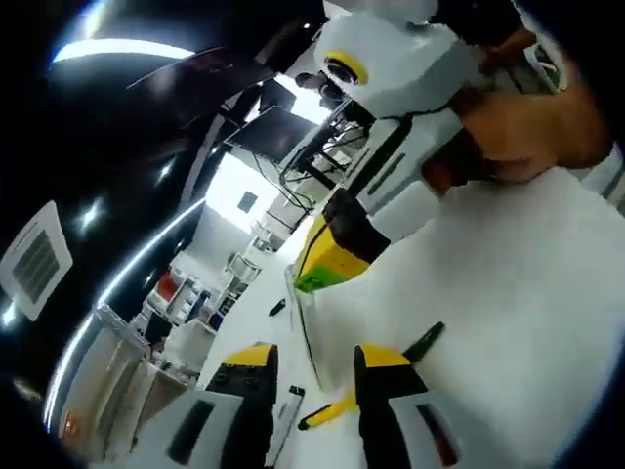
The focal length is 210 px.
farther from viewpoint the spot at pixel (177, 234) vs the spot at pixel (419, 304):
the spot at pixel (177, 234)
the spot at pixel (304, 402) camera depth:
16 cm
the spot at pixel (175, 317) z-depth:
390 cm
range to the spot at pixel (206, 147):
340 cm
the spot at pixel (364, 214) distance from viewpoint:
9 cm
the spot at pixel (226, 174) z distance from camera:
431 cm
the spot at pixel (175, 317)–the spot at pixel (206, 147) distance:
391 cm
